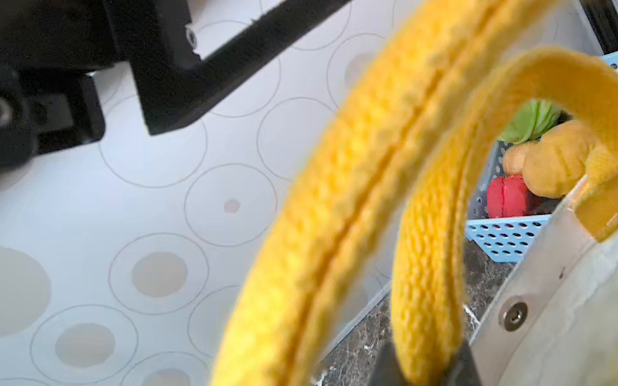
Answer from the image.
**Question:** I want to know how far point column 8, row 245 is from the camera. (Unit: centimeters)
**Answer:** 55.9 cm

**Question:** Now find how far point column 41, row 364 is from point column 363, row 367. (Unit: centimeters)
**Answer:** 36.7 cm

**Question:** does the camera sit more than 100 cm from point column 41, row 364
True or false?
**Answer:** false

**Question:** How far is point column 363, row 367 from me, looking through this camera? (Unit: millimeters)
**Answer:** 538 mm

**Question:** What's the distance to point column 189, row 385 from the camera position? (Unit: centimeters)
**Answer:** 66.8 cm

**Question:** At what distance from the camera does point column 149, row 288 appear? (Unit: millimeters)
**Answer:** 602 mm

